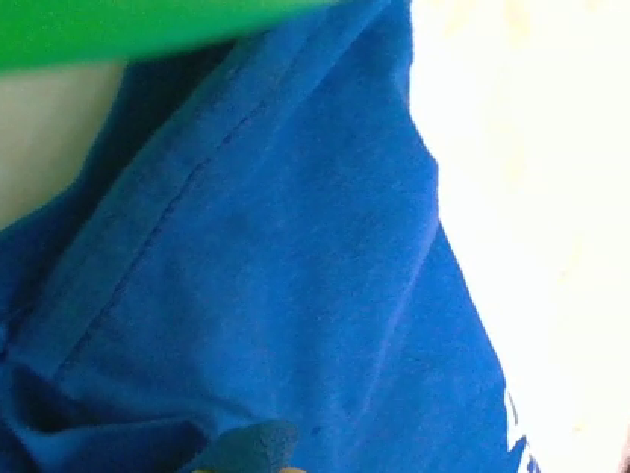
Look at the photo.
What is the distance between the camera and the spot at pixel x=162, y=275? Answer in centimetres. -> 11.1
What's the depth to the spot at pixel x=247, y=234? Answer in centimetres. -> 12.8
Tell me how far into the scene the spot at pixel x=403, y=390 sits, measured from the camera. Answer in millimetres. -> 201
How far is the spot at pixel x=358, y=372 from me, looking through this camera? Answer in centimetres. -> 16.5
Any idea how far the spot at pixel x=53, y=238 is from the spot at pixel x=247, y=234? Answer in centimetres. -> 4.2
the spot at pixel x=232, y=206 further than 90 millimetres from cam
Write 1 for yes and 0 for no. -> 1
